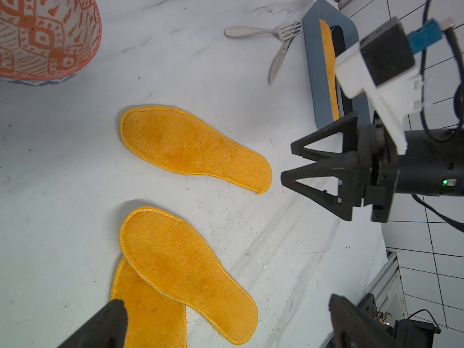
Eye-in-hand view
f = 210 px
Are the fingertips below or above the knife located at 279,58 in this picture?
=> below
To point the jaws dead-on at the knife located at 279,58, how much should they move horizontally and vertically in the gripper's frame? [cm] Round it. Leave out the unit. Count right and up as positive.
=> 11, 11
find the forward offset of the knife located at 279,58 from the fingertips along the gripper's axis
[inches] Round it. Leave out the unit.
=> 16
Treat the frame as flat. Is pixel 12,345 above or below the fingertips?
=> below
